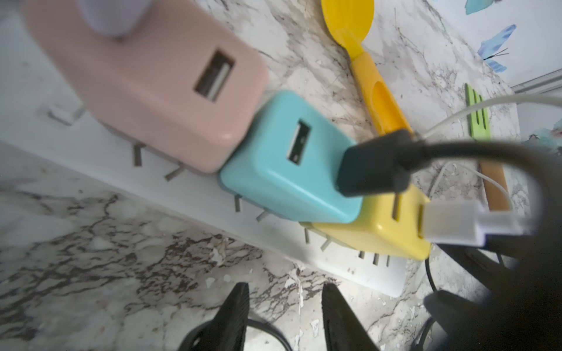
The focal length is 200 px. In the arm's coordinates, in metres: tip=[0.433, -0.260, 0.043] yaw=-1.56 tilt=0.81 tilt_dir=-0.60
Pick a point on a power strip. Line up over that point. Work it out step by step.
Power strip: pixel (197, 200)
Spot straight below the gripper: (259, 275)
Gap right in the picture: about -0.041 m
Gap up in the picture: about 0.039 m
Picture right, in the arm's axes = (cos(yaw), sin(yaw)) = (cos(-1.56), sin(-1.56)) = (0.011, -1.000)
Picture up, in the arm's axes = (-sin(yaw), cos(yaw)) = (1.000, 0.011)
Move = gap right * picture right + gap up * picture up = -0.041 * (0.011, -1.000) + 0.039 * (1.000, 0.011) = (0.039, 0.041) m
Target = tip + move = (0.433, -0.260) + (0.039, 0.041) = (0.472, -0.219) m
Length of the move = sqrt(0.039^2 + 0.041^2) = 0.057 m
Lined up to begin with (within 0.02 m)? 0.057 >= 0.02, so no
